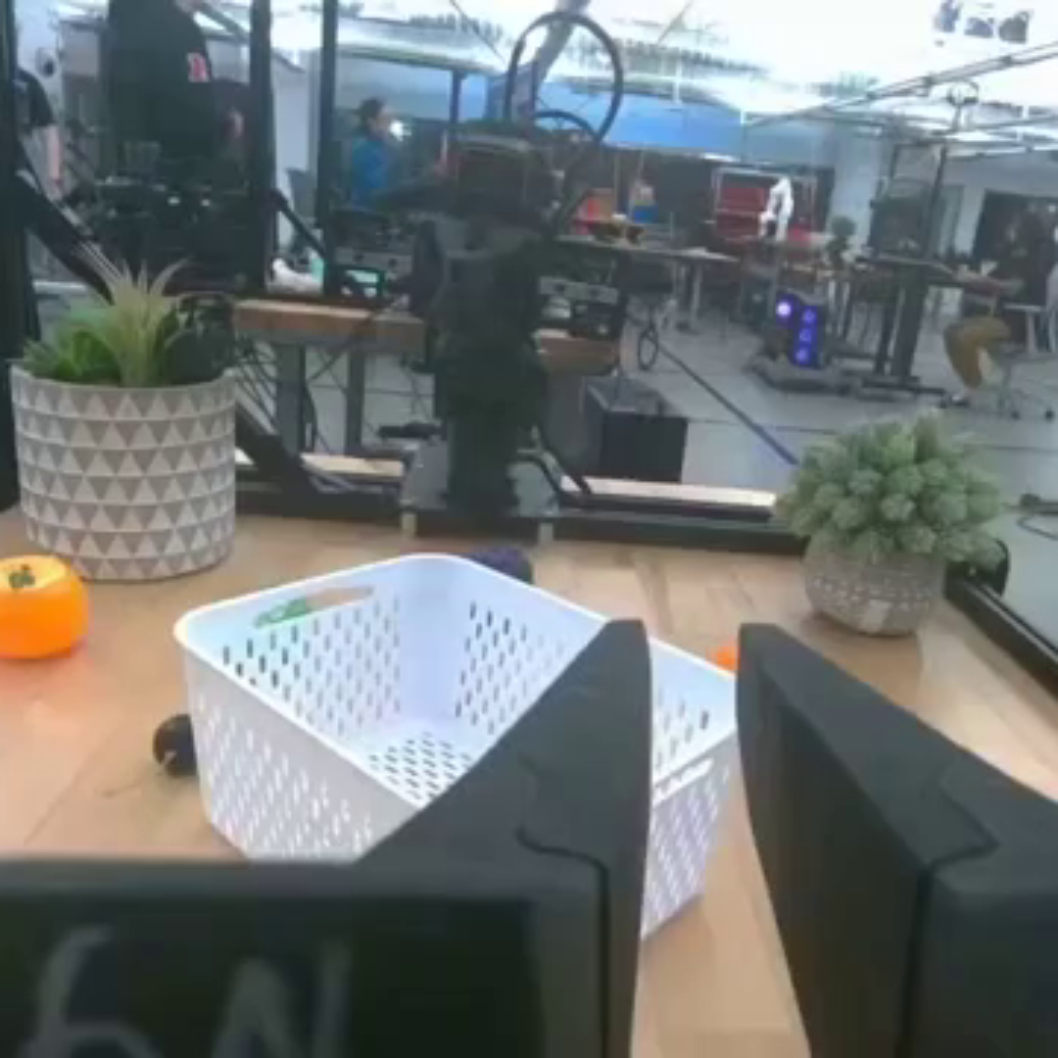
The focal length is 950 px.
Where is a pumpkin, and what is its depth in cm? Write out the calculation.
Pixel: (30, 589)
Edges: (32, 556), (32, 656)
Size in pixels = 656 − 556 = 100 px
True size ≈ 5.2 cm
Depth = focal length × true size / size in pixels = 950 × 5.2 / 100 = 49.4 cm
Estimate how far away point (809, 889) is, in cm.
8.1
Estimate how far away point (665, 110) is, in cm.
457.8
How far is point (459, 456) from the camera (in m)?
0.754
